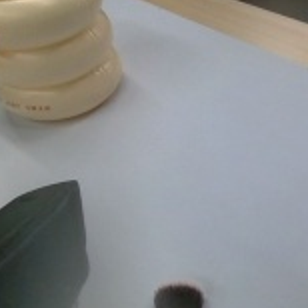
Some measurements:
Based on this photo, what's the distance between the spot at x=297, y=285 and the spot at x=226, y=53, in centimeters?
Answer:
They're about 24.9 cm apart.
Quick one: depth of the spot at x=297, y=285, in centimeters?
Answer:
Estimated at 22.6 cm.
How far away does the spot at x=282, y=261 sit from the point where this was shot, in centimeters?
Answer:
23.9 cm or so.
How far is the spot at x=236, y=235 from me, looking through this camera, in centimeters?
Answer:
Estimated at 25.9 cm.
